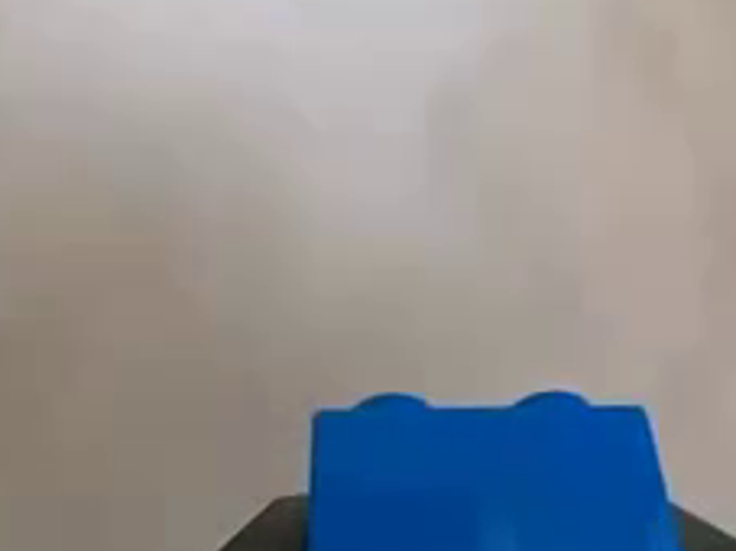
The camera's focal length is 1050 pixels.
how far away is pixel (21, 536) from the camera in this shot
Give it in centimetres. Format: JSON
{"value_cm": 15.4}
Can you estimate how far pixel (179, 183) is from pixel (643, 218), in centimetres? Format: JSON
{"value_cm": 7.2}
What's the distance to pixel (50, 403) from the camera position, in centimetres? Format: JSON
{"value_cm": 15.3}
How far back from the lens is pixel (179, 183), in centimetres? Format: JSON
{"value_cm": 15.4}
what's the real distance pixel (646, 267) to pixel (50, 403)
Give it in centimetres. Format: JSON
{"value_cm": 9.4}
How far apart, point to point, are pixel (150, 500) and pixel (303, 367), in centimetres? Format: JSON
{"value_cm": 3.0}
